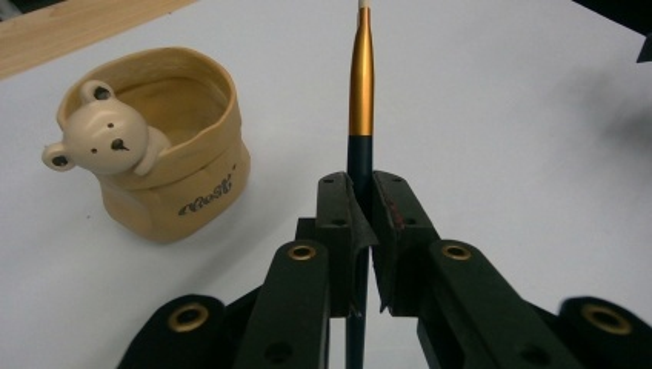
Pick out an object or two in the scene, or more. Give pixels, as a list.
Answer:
- pen (362,99)

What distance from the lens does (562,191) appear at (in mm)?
260

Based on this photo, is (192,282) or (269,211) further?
(269,211)

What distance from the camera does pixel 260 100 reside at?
0.27 metres

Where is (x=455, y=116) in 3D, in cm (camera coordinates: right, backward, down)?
(11.3, -28.6, -5.9)

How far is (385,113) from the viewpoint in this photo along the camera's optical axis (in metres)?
0.28

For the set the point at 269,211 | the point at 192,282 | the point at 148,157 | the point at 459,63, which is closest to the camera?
the point at 148,157

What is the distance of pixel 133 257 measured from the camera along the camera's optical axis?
192 mm

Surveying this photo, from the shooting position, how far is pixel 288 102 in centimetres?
27.0

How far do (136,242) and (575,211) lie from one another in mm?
309

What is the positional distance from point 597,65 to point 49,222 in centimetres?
49.8

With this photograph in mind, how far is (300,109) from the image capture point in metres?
0.27

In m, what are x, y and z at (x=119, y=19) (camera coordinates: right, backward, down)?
(-0.201, -0.323, -0.161)

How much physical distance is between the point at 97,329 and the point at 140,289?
0.03 metres

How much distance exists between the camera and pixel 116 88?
0.561ft

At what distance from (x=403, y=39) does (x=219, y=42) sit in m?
0.18

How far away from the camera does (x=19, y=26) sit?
0.30 metres

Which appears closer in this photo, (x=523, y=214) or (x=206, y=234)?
(x=206, y=234)
